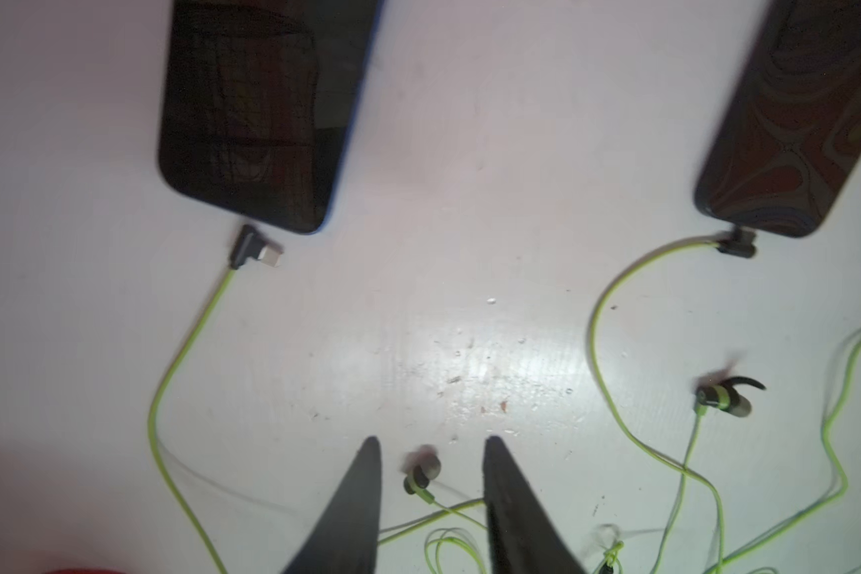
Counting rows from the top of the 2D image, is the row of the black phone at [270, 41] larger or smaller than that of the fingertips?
smaller
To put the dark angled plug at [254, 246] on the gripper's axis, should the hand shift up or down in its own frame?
up
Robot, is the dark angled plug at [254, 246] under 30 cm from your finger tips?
yes
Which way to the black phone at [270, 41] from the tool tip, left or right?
left
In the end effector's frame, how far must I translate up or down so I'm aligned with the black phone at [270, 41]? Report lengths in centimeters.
10.3 cm up
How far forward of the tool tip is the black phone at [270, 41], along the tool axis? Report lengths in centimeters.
8.6 cm
